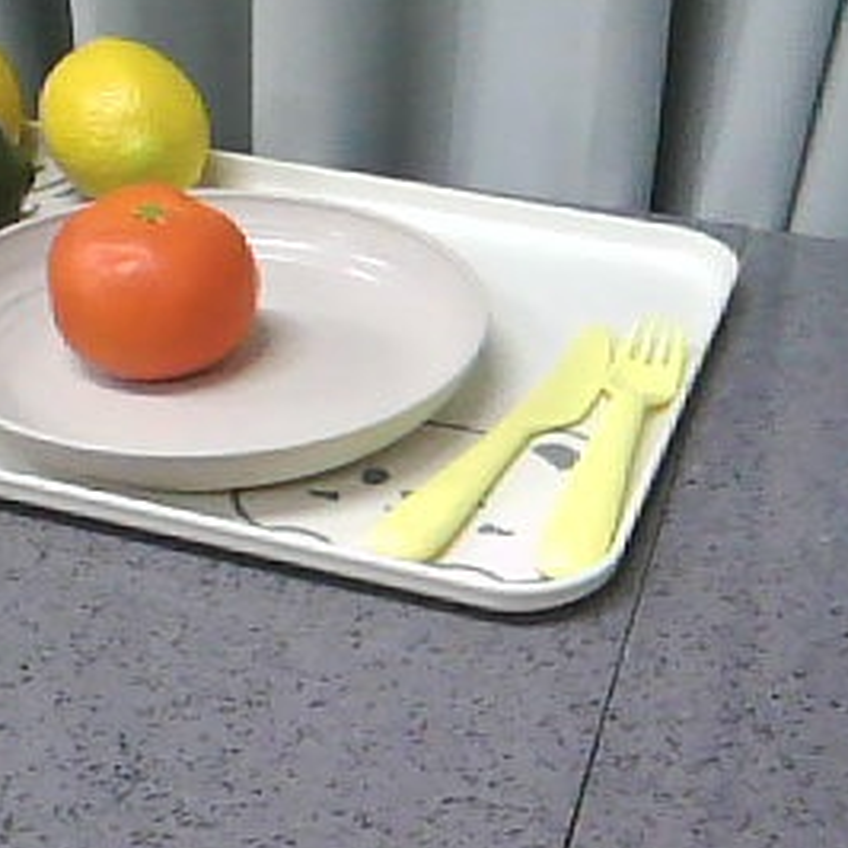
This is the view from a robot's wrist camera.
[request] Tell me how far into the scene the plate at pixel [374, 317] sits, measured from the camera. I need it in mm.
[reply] 593
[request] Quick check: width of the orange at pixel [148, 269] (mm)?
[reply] 69
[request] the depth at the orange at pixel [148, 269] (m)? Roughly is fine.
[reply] 0.52
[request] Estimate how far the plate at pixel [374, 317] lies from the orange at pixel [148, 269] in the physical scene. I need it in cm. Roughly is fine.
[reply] 10
